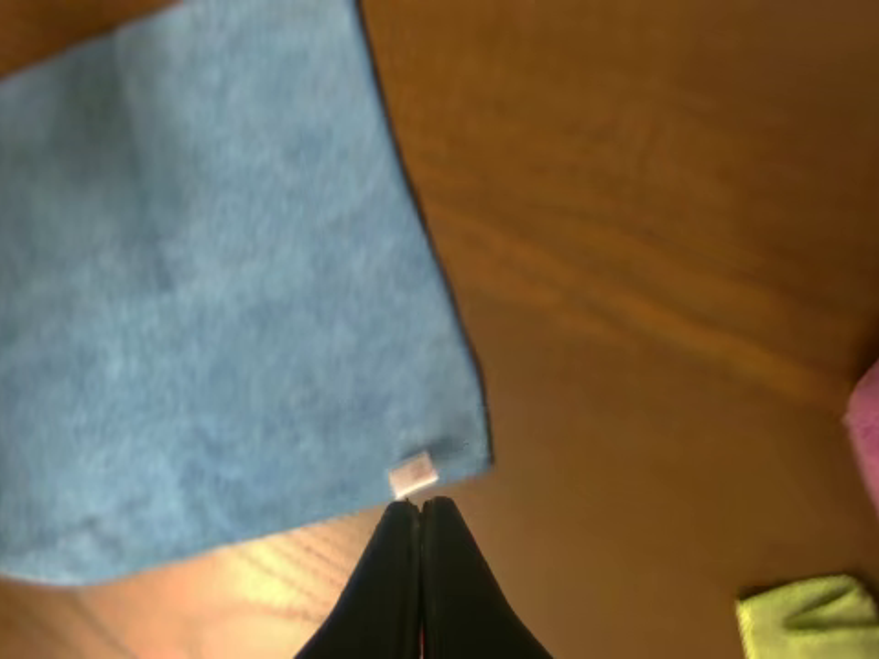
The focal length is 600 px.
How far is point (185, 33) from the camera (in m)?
0.344
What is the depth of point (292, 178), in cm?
32.3
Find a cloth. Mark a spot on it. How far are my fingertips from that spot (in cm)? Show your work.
Where the fingertips would meet: at (411, 545), depth ≈ 9.5 cm
Cloth: at (211, 363), depth ≈ 32.5 cm
Forward = object depth - fingertip depth = 32.5 - 9.5 = 23.0 cm
Right of the fingertips ≈ -11.0 cm
Down from the fingertips ≈ -1.5 cm
Total distance = √(forward² + right² + down²) = √(23.0² + (-11.0)² + (-1.5)²) = 25.5 cm
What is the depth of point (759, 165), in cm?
27.6
